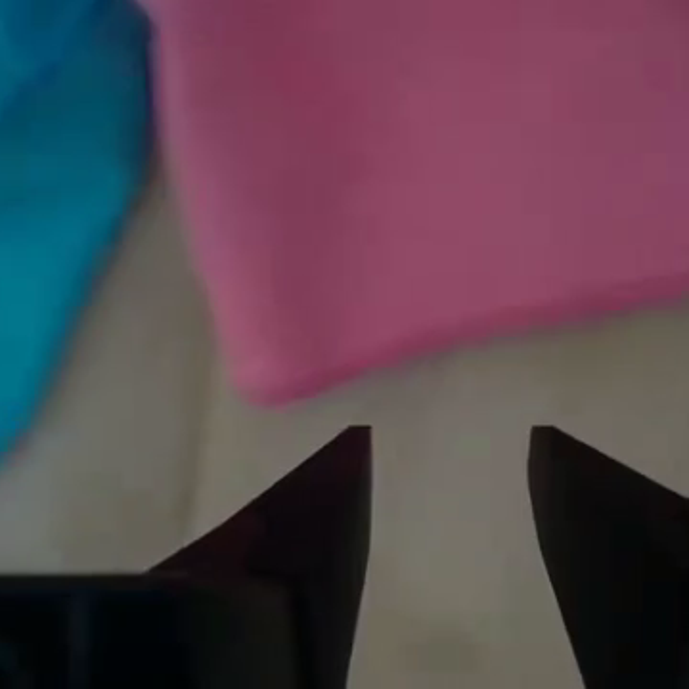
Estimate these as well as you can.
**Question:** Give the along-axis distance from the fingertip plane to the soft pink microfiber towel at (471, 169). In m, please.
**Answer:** 0.055 m.

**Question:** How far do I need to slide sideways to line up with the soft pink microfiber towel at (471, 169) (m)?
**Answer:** Right by 0.006 m.

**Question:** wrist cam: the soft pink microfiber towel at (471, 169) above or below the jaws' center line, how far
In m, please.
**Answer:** Up by 0.046 m.

